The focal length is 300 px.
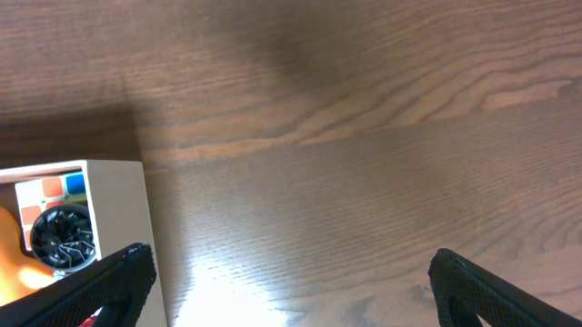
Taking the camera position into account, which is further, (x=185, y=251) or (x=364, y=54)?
(x=364, y=54)

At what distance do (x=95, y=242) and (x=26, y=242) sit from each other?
10.1 centimetres

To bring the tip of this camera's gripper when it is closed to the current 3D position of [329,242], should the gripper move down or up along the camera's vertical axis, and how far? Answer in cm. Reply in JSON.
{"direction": "down", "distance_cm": 5.3}

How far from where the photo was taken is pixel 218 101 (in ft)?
1.03

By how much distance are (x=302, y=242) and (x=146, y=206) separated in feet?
0.55

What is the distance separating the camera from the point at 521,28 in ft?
1.15

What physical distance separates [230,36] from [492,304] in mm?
319

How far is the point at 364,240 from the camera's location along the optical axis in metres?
0.33

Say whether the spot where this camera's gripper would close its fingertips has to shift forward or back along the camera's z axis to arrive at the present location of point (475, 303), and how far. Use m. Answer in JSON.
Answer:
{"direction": "back", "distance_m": 0.018}

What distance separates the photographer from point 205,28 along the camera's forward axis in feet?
1.03

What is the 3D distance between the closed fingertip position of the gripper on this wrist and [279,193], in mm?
223

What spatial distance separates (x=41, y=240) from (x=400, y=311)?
0.35 m

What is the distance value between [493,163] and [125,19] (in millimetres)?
439

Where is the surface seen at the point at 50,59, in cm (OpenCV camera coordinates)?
(-24.2, -10.5, 29.7)

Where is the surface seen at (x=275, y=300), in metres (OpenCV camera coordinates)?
(-0.014, 0.148, 0.315)

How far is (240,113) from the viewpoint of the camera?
0.32 m

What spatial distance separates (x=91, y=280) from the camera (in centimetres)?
6.9

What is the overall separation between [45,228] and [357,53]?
331 millimetres

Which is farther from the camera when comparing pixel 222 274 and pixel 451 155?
pixel 451 155

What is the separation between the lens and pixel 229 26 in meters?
0.32

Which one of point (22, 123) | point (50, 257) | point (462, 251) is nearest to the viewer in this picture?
point (50, 257)

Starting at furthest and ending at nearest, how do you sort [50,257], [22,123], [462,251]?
[462,251]
[22,123]
[50,257]

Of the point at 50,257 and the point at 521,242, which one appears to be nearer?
the point at 50,257

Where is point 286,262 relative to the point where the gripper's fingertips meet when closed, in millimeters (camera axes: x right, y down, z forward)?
(-1, 73, 222)

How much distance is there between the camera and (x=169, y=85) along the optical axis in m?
0.31

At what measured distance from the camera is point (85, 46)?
0.987 ft

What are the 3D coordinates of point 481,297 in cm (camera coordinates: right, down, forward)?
(4.9, 3.5, 7.5)
